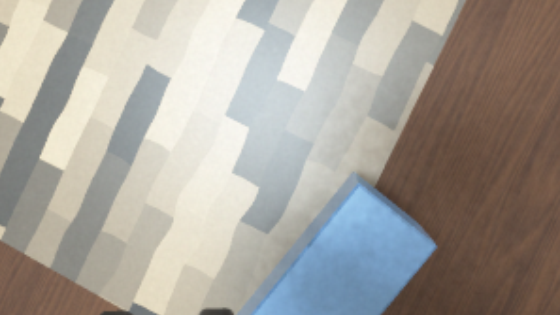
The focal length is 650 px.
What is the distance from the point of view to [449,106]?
0.357 meters

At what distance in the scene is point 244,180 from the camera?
368mm

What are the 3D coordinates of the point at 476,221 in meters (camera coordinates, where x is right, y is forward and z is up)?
(0.104, 0.360, -0.033)

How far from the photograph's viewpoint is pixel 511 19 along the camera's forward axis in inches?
13.86

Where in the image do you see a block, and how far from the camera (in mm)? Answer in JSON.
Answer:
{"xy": [329, 293], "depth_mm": 301}

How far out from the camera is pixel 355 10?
14.08 inches

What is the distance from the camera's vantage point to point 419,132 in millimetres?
360

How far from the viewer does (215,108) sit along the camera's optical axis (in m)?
0.367

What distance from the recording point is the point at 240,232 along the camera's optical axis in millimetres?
370

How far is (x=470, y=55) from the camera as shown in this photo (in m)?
0.355

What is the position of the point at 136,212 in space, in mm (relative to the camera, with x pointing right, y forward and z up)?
(-83, 374, -31)
